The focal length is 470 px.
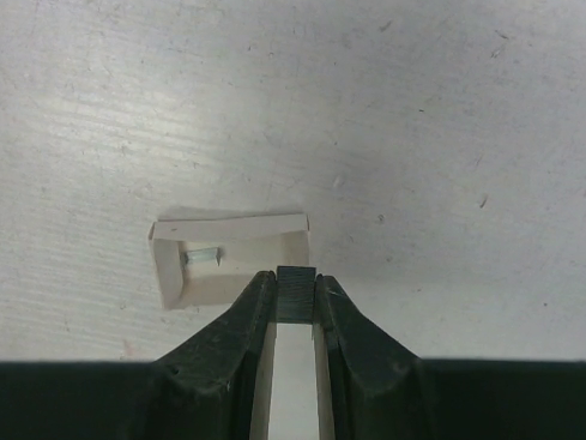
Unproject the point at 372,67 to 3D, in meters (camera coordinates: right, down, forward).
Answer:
(0.025, -0.047, 0.146)

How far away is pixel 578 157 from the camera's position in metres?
0.163

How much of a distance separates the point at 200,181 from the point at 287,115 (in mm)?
37

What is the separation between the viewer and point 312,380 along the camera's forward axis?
0.202 meters

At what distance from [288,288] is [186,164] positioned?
0.053 metres

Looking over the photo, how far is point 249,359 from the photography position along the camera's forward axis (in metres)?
0.080

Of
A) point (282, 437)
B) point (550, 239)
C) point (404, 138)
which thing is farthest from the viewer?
point (282, 437)

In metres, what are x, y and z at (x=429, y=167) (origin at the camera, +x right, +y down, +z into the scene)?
(0.047, -0.018, 0.162)

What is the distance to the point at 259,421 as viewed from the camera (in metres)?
0.084

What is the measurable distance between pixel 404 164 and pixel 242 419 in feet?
0.386

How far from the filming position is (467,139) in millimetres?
158

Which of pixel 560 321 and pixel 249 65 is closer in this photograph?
pixel 249 65

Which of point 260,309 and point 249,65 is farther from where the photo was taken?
point 249,65

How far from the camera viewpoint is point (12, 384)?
0.032m

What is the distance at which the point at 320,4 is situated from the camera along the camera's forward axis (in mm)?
138

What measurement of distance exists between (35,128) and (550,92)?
16.6 cm

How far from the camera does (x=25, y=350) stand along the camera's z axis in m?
0.187

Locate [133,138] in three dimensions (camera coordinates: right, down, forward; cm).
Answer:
(-5.1, -2.6, 15.2)

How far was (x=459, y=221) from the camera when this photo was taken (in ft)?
0.563

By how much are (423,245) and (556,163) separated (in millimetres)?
54

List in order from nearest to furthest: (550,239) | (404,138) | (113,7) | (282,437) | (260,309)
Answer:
(260,309)
(113,7)
(404,138)
(550,239)
(282,437)

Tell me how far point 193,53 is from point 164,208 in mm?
53

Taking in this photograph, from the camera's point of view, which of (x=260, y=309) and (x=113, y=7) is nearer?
(x=260, y=309)
